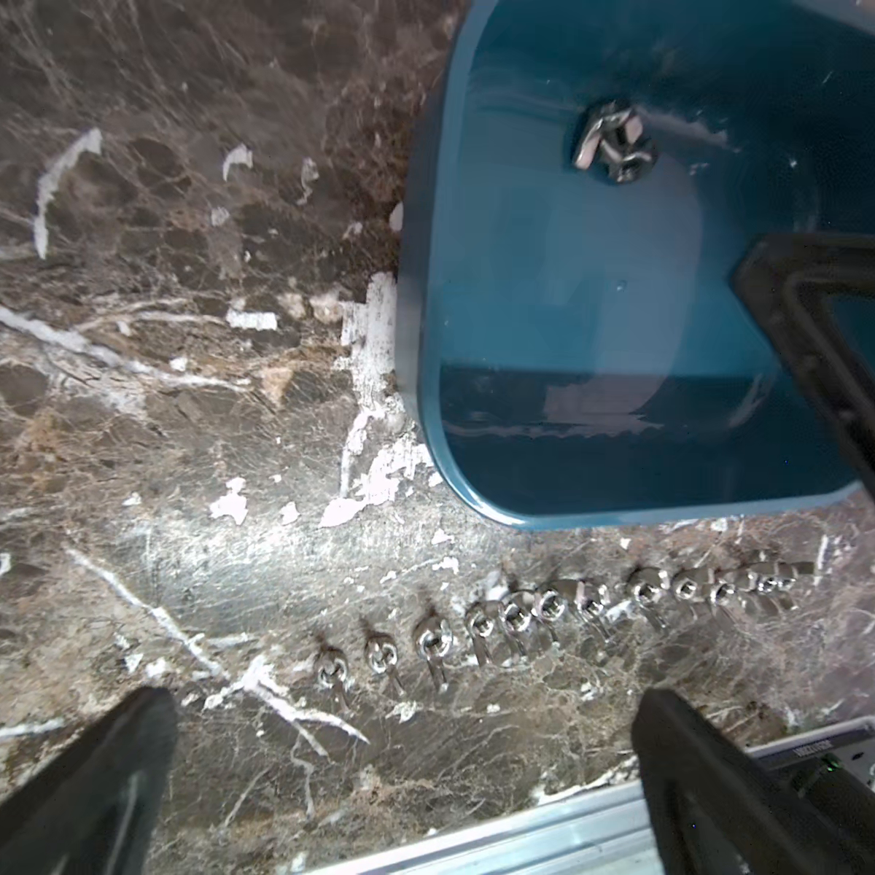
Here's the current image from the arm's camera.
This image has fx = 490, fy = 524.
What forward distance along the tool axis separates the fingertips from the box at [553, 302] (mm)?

158

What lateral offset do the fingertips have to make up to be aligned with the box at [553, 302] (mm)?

right: 68

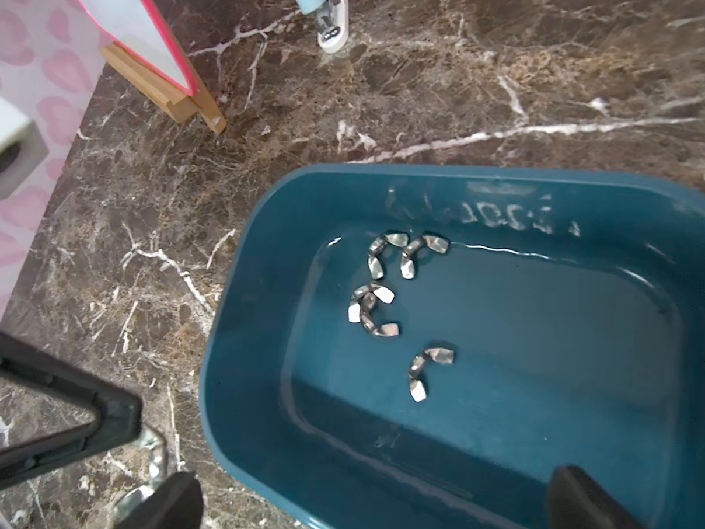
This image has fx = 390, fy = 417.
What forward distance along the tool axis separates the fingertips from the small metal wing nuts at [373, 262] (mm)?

175

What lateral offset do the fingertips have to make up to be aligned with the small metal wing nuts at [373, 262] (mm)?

right: 2

